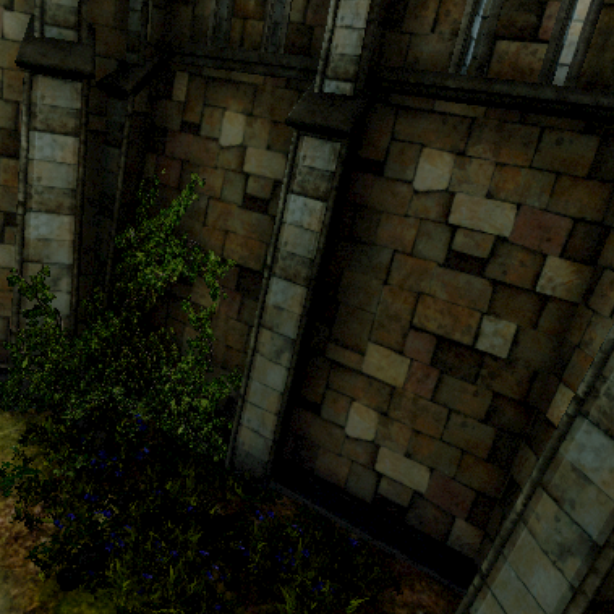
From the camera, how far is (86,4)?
7.00 m

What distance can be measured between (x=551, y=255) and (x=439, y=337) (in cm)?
160

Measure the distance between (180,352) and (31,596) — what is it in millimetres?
4041

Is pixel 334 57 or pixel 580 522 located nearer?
pixel 580 522

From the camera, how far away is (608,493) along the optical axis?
14.5 ft

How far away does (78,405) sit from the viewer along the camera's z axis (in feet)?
26.6

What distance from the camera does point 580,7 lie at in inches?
328

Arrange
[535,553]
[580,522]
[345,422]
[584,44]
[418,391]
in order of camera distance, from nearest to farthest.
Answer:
[580,522], [535,553], [584,44], [418,391], [345,422]

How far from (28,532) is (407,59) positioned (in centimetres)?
732

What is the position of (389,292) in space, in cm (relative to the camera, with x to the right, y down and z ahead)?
(105, -21, 689)

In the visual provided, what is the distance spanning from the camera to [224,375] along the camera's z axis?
7.92 m

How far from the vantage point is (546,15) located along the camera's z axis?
5.60m

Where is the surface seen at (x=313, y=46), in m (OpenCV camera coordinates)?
(0.07, -3.53, 6.83)

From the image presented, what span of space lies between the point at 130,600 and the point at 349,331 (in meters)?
4.04

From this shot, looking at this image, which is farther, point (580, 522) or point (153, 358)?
point (153, 358)

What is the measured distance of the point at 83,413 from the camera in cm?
794

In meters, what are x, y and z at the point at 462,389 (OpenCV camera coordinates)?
(1.89, 1.00, 6.68)

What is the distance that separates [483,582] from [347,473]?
2478 millimetres

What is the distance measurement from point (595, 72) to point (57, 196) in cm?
711

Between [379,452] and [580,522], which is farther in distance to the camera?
[379,452]

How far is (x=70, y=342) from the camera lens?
26.2ft

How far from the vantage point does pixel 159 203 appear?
27.5ft

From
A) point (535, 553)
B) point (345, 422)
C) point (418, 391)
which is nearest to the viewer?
point (535, 553)
